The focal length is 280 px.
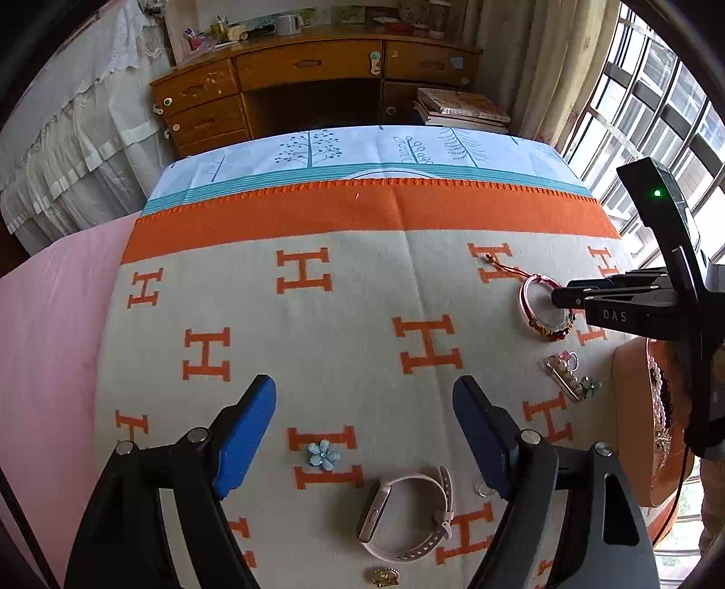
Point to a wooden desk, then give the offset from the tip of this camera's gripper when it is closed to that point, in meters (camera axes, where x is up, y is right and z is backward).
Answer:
(317, 76), offset (0.808, -0.146, -0.559)

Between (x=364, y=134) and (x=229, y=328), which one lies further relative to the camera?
(x=364, y=134)

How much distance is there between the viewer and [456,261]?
23.4cm

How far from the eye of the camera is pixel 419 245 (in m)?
0.241

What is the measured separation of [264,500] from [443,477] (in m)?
0.122

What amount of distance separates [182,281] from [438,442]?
0.846ft

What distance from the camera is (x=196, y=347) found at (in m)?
0.198

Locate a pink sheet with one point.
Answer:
(50, 340)

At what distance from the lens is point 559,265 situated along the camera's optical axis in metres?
0.235

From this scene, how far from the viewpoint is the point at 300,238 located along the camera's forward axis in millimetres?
244

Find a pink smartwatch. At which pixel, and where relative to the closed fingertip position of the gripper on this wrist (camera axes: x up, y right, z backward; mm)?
(407, 512), offset (-102, 31, -18)

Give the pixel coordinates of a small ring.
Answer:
(483, 488)

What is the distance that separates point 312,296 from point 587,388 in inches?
9.91

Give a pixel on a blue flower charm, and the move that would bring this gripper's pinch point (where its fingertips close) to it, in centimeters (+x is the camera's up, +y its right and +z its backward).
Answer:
[324, 454], offset (-5.7, -2.2, -2.6)

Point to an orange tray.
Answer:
(634, 407)

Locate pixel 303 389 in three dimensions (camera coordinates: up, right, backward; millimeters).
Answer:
(-58, -40, -186)

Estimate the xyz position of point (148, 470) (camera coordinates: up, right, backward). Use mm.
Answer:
(-50, -65, -55)

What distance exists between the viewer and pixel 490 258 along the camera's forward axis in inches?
9.14

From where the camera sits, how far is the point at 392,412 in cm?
18.0

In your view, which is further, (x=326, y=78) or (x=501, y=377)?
(x=326, y=78)

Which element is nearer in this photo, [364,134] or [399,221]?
[399,221]

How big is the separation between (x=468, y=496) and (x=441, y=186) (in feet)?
0.959

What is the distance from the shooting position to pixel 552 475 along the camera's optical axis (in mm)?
52
